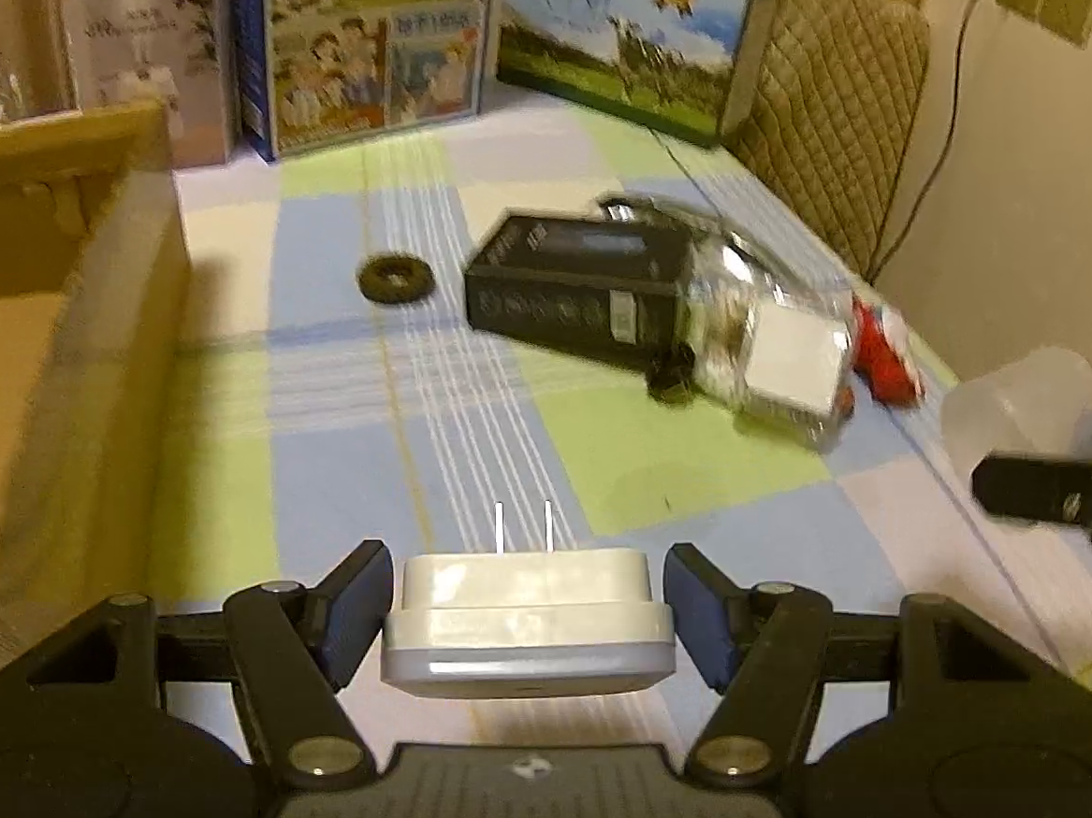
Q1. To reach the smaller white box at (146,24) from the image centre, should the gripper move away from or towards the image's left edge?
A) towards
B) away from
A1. A)

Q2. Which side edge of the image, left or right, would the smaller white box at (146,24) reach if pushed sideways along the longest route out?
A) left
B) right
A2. B)

